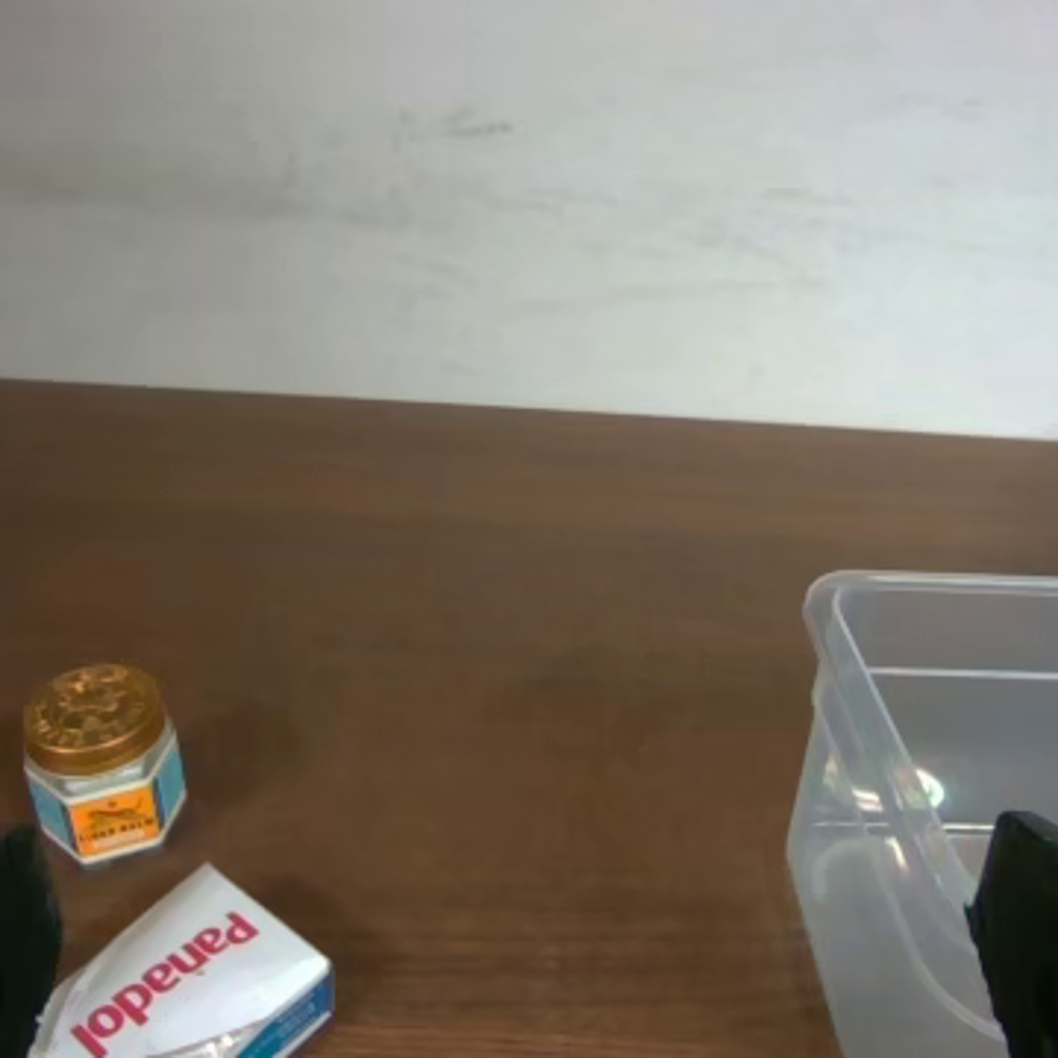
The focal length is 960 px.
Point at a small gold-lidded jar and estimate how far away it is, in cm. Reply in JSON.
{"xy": [104, 768], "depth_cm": 27.2}
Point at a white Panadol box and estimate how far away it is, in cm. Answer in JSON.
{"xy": [183, 974], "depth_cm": 22.8}
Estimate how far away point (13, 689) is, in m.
0.359
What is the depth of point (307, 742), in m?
0.347
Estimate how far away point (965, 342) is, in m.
0.610
